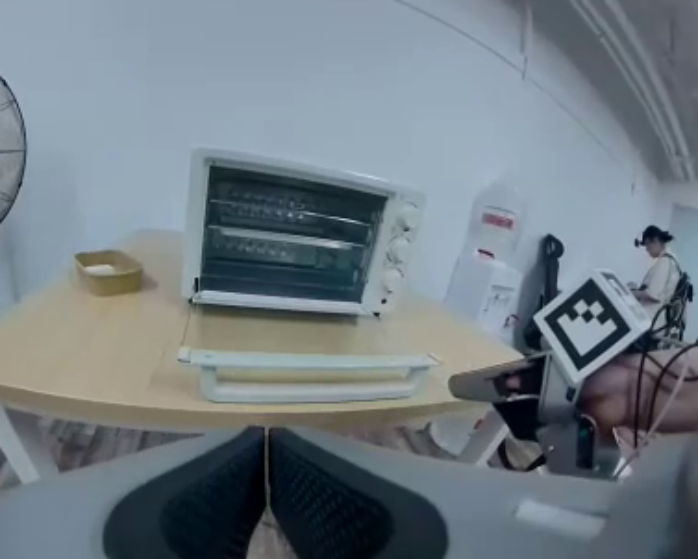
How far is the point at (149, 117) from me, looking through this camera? roughly 35.6 inches
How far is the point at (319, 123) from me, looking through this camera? roughly 48.4 inches
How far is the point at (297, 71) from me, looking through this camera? roughly 43.9 inches
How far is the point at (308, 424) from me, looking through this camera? roughly 11.6 inches
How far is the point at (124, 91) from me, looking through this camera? roughly 32.3 inches
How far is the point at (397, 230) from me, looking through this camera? roughly 21.1 inches
